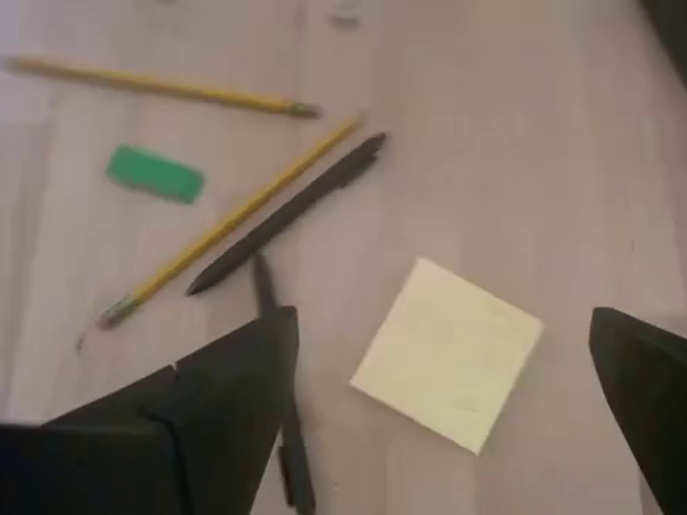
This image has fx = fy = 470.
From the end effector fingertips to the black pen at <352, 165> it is 18.5 centimeters.
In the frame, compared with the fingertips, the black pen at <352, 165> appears higher.
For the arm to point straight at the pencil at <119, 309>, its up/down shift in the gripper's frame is 5.7 centimeters down.
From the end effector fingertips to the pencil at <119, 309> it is 20.9 centimeters.
